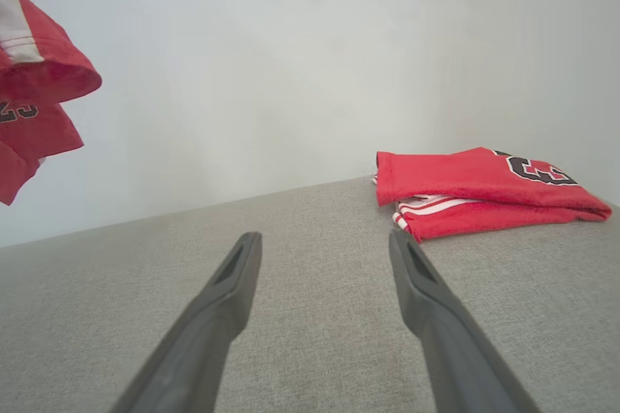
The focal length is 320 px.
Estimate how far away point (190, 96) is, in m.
0.538
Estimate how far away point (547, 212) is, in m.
0.302
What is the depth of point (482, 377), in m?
0.061
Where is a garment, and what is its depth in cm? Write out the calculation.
Pixel: (480, 189)
Edge pixels: (377, 197), (582, 188)
Span in pixels = √((582 - 377)² + (197 - 188)²) = 205 px
Real span ≈ 21.1 cm
Depth = focal length × real span / span in pixels = 320 × 21.1 / 205 = 32.9 cm
